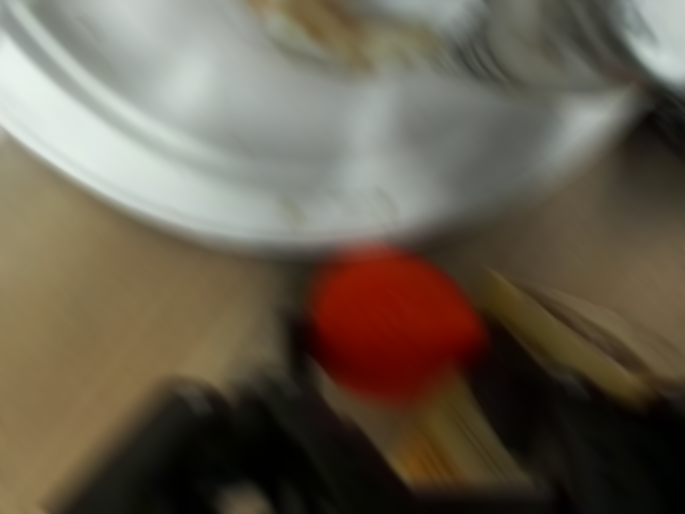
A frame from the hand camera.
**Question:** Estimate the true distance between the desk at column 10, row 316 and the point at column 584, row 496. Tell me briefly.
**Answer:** Looks like 152 mm.

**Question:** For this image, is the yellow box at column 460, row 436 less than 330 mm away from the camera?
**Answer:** Yep.

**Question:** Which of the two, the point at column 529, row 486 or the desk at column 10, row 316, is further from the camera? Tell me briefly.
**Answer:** The desk at column 10, row 316.

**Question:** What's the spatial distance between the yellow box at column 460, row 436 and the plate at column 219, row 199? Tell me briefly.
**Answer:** I'd say 103 mm.

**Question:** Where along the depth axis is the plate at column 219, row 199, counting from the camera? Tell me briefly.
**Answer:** About 149 mm from the camera.

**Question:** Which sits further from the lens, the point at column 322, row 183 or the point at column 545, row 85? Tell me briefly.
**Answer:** That's the point at column 322, row 183.

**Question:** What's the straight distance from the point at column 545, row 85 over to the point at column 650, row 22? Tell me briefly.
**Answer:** Approximately 29 mm.

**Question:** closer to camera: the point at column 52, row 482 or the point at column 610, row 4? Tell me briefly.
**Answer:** That's the point at column 610, row 4.

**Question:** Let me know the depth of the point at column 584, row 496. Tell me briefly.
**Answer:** Approximately 87 mm.

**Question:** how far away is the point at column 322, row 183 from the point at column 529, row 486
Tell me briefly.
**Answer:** Roughly 90 mm in a straight line.

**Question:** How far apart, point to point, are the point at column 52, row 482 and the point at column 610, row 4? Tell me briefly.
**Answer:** Roughly 198 mm in a straight line.

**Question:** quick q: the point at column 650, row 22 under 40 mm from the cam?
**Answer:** Nope.

